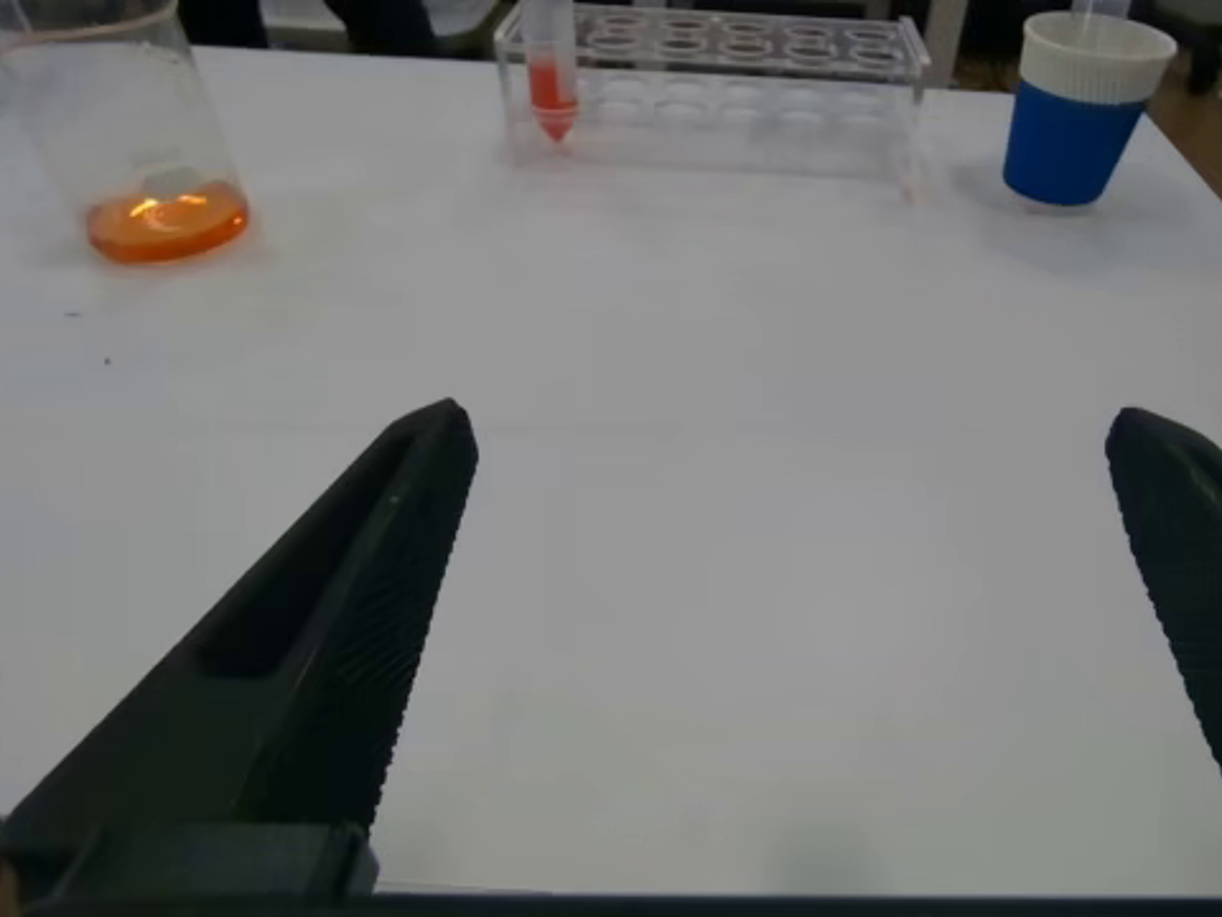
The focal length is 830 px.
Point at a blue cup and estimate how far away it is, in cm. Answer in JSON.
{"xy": [1095, 59], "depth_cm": 41.3}
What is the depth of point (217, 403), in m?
0.33
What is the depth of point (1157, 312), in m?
0.41
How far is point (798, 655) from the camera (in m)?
0.26
